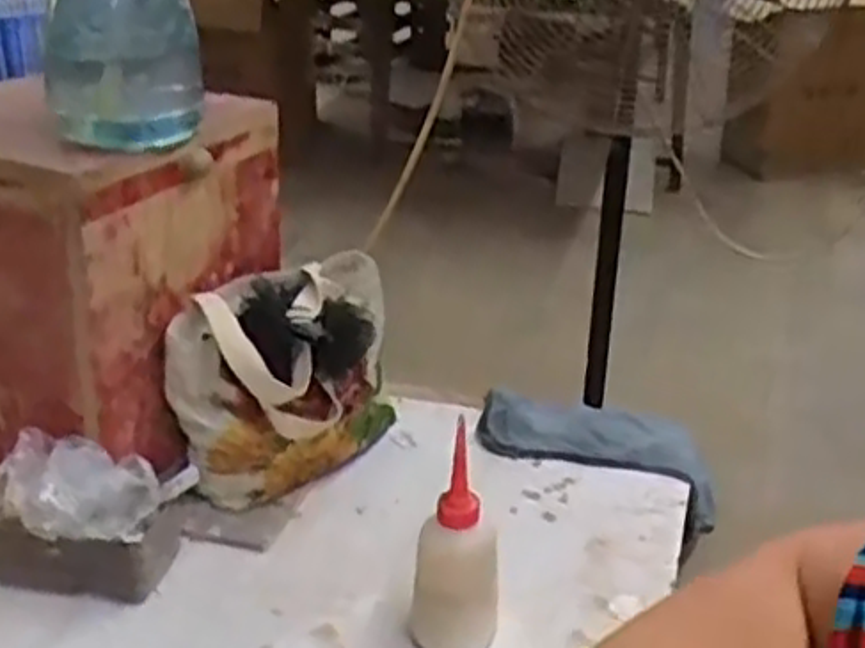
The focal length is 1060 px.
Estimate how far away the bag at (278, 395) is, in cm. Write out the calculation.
Edges: (163, 392), (383, 338)
True size ≈ 20.2 cm
Size in the image = √((383 − 163)² + (392 − 338)²) = 227 px
Distance = focal length × true size / size in the image = 1060 × 20.2 / 227 = 94.3 cm
